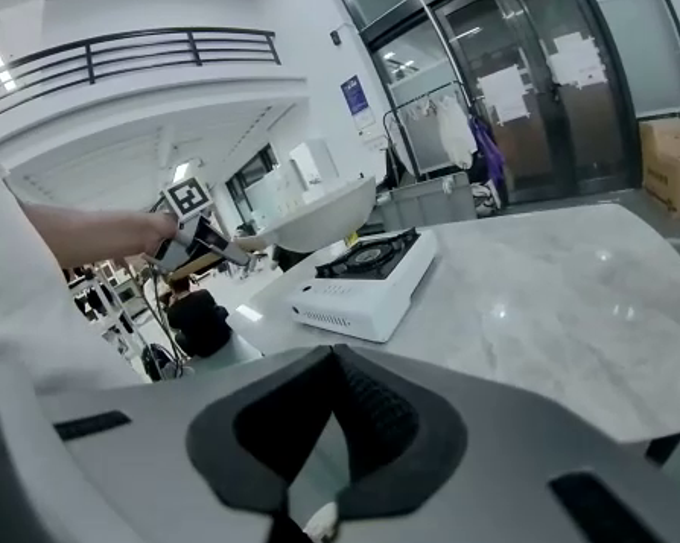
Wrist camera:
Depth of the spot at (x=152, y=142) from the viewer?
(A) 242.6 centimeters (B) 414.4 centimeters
A
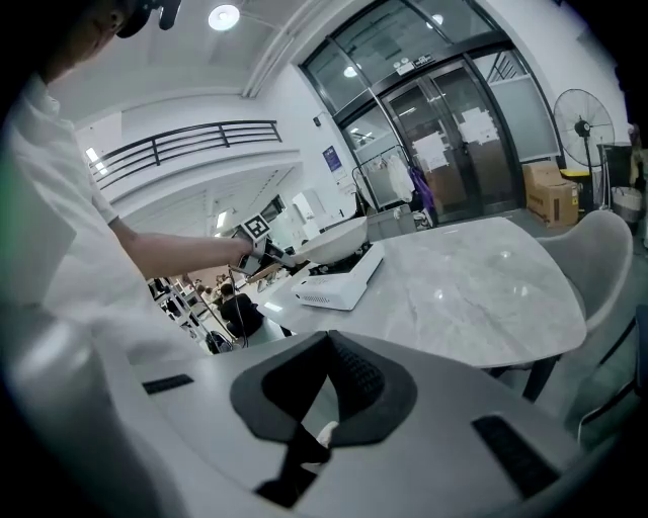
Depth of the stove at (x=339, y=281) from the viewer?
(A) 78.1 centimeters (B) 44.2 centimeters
B
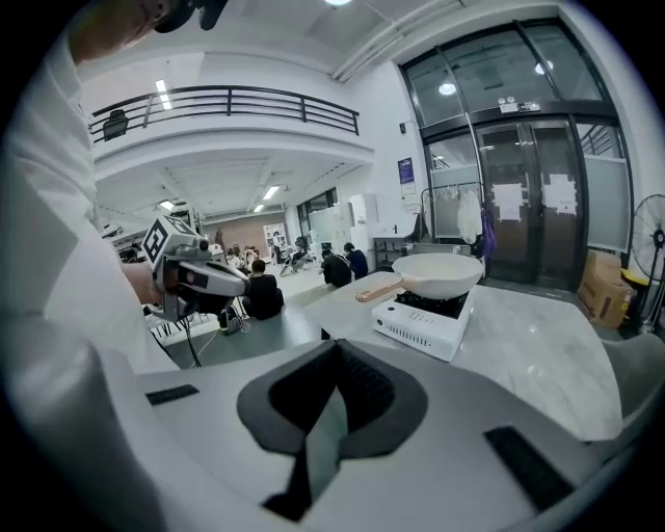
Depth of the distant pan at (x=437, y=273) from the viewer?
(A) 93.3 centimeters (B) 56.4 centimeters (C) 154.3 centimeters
B
